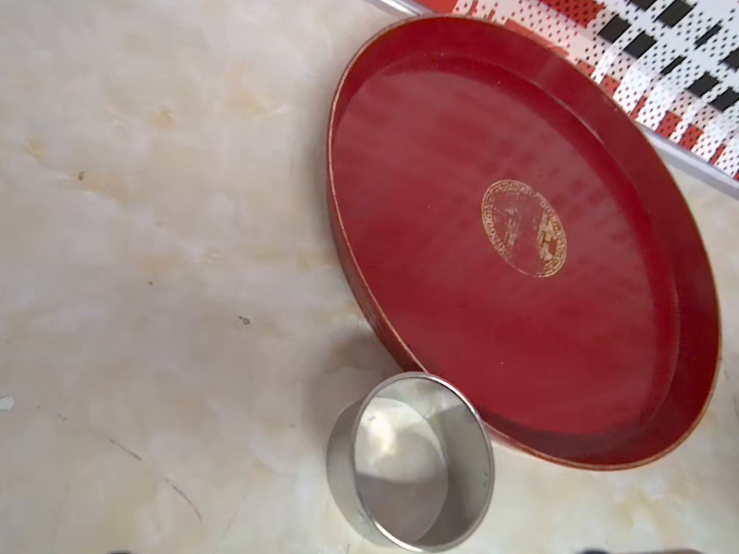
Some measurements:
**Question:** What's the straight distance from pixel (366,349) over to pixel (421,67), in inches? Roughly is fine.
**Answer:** 8

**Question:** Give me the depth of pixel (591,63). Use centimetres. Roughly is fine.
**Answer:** 48

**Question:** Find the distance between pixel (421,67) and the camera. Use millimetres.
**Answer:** 364

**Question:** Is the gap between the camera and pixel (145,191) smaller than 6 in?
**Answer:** nope

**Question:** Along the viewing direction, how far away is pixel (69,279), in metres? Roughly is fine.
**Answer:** 0.21

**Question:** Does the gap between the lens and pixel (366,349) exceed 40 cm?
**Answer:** nope

